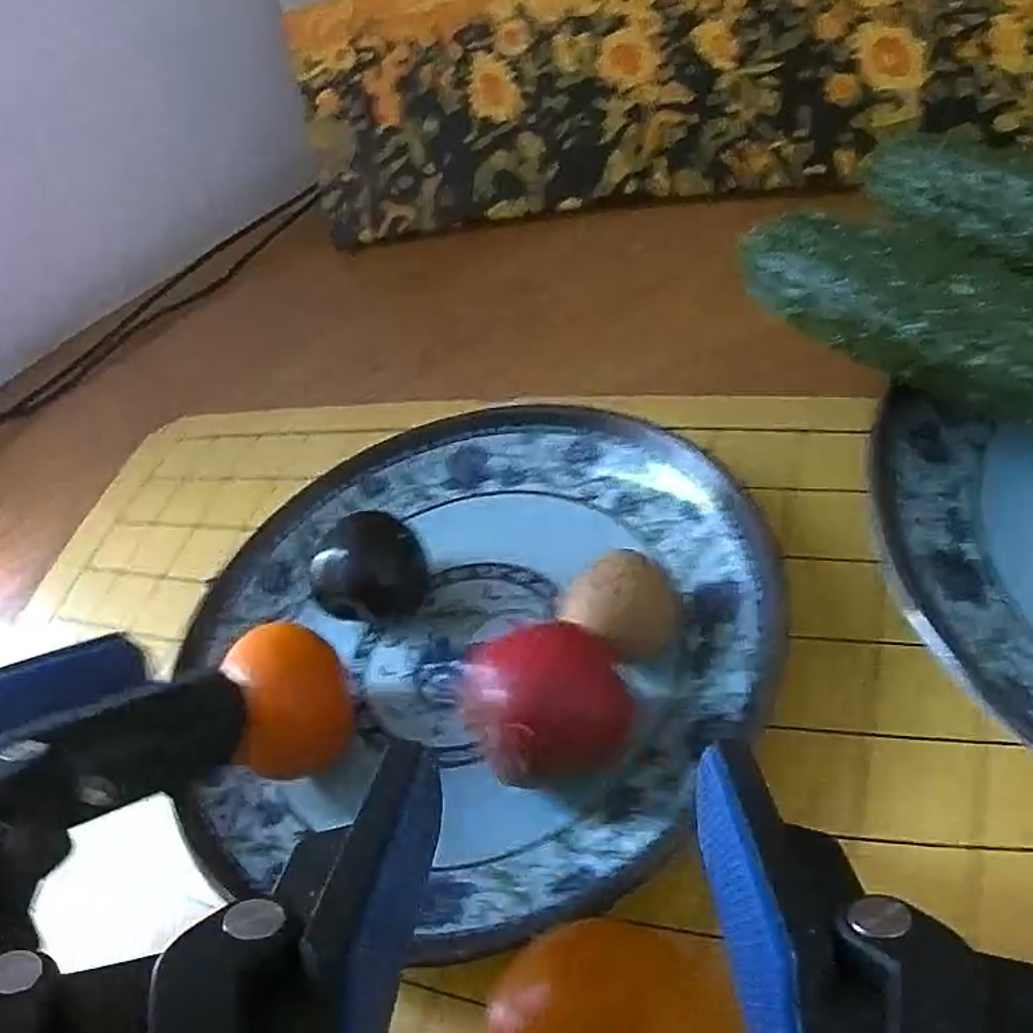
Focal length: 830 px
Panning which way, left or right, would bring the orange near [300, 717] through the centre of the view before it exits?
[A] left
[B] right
A
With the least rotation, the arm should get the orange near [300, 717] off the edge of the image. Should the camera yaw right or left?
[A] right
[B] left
A
